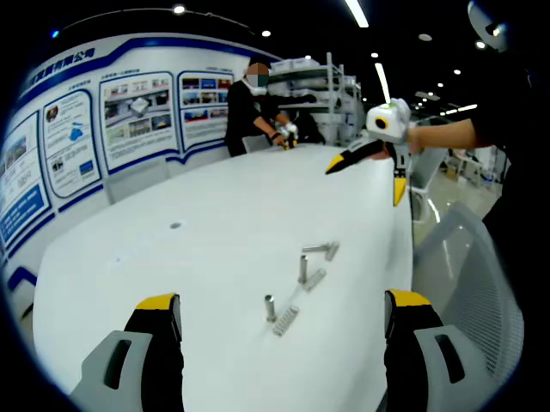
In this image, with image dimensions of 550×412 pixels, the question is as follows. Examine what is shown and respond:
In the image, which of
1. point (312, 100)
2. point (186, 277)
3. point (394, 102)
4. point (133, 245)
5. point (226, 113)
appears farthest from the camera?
point (226, 113)

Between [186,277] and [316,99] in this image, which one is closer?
[186,277]

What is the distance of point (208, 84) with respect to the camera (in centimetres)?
191.5

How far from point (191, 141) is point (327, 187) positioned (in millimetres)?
2065

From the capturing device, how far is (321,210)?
0.528 m

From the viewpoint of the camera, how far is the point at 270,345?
199 mm

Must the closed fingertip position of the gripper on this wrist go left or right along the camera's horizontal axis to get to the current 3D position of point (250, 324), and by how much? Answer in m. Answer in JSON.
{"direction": "left", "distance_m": 0.047}

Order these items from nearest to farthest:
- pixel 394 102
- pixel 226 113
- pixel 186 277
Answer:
1. pixel 394 102
2. pixel 186 277
3. pixel 226 113

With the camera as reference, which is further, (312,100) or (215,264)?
(312,100)

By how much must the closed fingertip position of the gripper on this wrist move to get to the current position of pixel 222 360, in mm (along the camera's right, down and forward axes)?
(-80, 143, 57)

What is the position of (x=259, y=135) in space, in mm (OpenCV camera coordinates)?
(-180, -665, 1507)

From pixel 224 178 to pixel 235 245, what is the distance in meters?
0.532

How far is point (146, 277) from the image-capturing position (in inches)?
11.53

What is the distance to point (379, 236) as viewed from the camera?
0.399 m

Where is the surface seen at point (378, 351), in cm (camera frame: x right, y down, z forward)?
(13.8, 19.6, 16.7)

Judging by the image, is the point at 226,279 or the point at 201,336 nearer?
the point at 201,336

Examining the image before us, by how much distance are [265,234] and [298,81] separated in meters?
3.628

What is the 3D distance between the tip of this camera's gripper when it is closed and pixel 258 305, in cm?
17.7

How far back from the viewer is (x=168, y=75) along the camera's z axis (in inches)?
55.44

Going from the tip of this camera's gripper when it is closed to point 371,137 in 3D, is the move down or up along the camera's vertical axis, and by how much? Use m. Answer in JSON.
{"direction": "up", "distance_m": 0.205}

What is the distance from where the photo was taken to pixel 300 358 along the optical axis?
7.05 inches

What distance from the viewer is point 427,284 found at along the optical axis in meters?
0.251

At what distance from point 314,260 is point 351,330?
0.162 m

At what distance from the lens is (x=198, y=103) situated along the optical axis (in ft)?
6.321

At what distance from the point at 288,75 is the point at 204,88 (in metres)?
1.266

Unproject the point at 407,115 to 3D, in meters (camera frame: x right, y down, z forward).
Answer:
(0.233, -0.173, 0.236)

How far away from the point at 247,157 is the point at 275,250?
1054 millimetres
